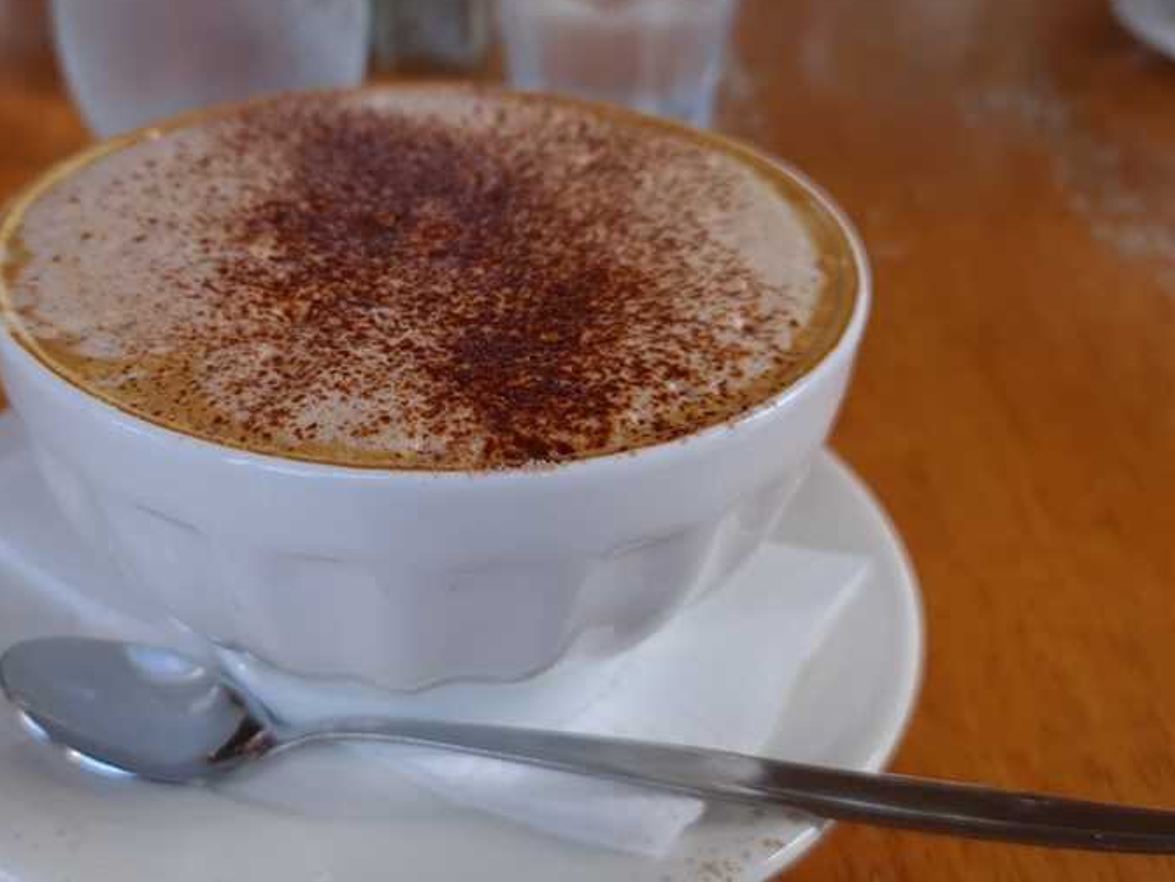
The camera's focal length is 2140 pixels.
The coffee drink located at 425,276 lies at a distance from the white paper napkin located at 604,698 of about 0.066 metres.
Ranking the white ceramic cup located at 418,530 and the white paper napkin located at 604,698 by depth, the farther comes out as the white paper napkin.
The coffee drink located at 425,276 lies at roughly 0.308 metres from the camera.
